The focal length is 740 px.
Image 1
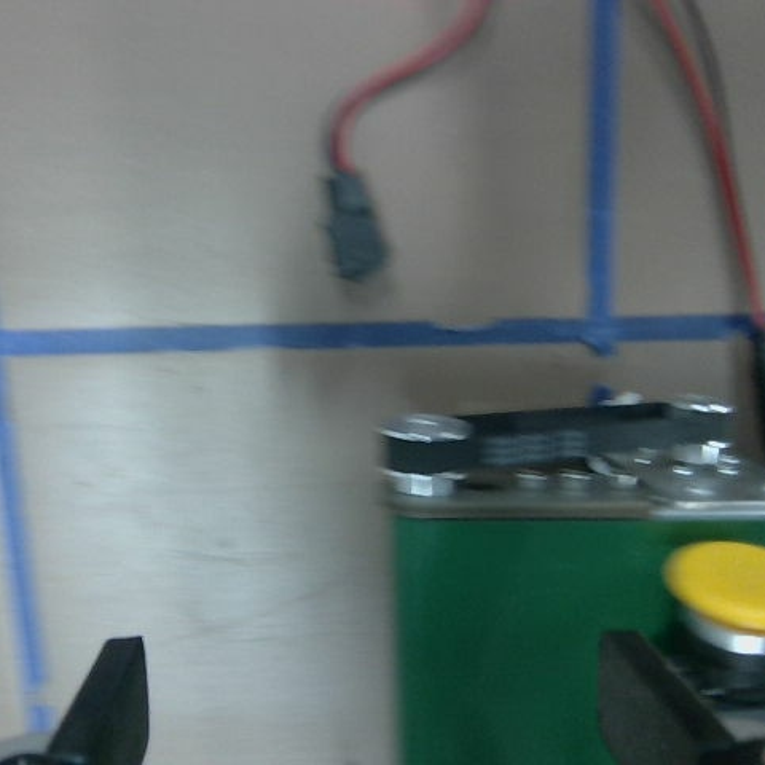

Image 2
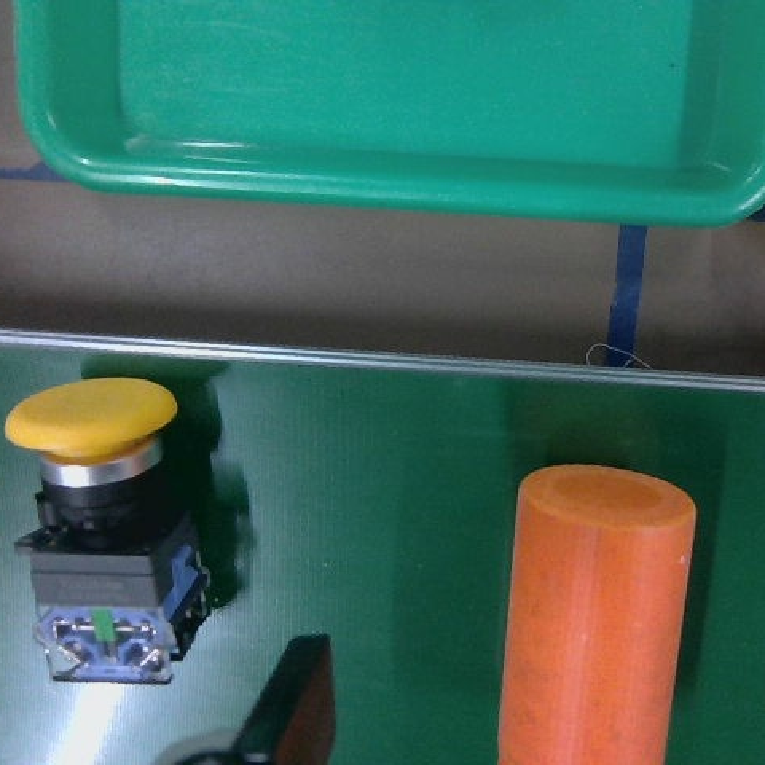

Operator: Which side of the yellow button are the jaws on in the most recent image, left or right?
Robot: right
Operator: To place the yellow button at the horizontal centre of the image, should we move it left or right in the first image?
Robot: left
